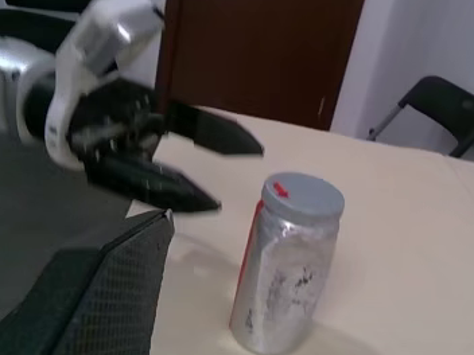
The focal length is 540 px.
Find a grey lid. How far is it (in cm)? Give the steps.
Pixel: (298, 198)
Endpoints: (263, 197), (344, 197)
Size in the image = 344 − 263 = 81 px
Real size ≈ 5.2 cm
Depth = focal length × real size / size in the image = 540 × 5.2 / 81 = 34.7 cm
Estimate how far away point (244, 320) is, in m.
0.349
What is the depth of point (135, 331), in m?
0.081
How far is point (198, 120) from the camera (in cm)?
37.6
